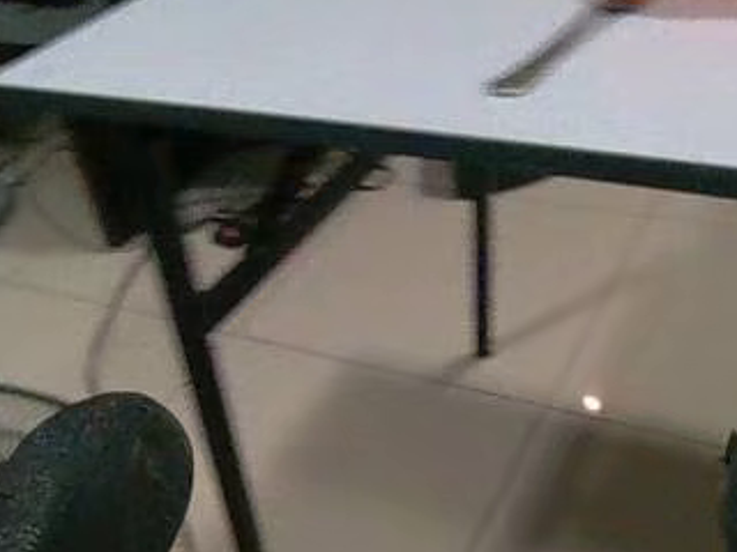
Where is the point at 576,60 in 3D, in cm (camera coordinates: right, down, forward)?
(11.3, -11.5, 51.8)

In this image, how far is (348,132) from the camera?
0.496m

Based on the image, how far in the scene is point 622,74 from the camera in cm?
49.7

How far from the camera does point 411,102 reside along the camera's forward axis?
0.505 m

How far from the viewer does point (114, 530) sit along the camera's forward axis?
76mm

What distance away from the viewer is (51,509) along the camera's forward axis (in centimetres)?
7.0

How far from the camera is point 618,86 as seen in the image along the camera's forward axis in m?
0.488

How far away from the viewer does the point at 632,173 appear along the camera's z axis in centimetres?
43.3

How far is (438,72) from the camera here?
53.1 centimetres

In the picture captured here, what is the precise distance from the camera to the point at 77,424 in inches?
3.46

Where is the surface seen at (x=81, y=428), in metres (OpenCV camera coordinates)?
(-0.026, 0.014, 0.086)
